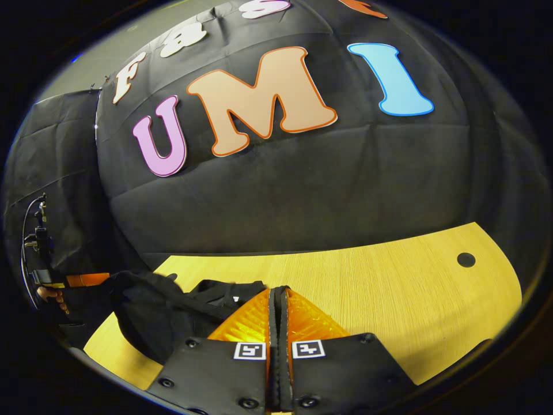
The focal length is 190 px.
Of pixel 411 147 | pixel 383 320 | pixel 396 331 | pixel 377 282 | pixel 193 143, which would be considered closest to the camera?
pixel 396 331

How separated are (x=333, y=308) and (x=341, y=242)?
10.47 inches

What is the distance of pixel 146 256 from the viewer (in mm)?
871

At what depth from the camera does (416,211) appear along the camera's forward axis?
0.426m

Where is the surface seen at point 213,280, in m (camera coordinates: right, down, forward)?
(-0.164, 0.212, 0.438)

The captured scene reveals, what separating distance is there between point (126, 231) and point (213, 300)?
2.835ft

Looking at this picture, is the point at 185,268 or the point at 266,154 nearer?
the point at 266,154

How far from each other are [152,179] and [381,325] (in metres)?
0.859

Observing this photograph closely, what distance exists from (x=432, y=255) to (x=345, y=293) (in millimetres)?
241

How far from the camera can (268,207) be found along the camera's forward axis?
549 mm

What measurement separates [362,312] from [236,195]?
1.558 feet

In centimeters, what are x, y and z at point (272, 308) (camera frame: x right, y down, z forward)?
(-0.2, 7.0, 10.2)

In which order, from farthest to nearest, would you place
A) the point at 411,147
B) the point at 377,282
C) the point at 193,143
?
1. the point at 193,143
2. the point at 411,147
3. the point at 377,282

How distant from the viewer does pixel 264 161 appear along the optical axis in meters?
0.498

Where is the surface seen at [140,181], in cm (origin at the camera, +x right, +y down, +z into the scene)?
(-57.4, -14.5, 65.4)

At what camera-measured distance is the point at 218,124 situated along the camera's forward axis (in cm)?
48.3

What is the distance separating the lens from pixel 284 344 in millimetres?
66

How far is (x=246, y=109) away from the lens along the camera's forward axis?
1.472ft

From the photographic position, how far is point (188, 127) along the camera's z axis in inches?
20.10

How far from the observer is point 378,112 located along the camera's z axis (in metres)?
0.366

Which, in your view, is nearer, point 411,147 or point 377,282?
point 377,282

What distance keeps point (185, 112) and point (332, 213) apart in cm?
57.8
